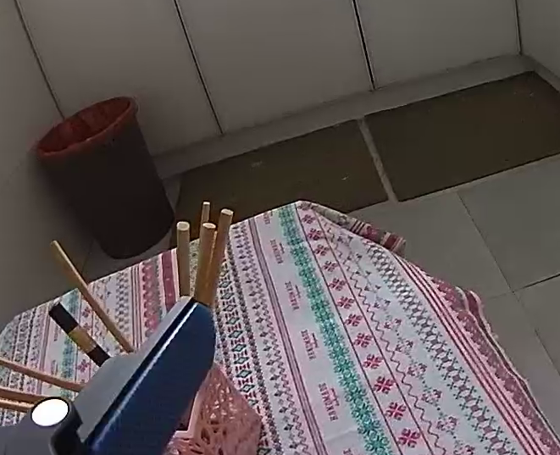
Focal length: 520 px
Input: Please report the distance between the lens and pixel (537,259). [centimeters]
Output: 79 cm
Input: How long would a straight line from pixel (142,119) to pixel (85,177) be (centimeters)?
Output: 30 cm
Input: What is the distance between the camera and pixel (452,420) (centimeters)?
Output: 38 cm
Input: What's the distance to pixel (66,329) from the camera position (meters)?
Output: 0.36 m
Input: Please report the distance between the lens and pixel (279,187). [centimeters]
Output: 122 cm
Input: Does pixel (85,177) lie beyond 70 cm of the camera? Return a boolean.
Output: true
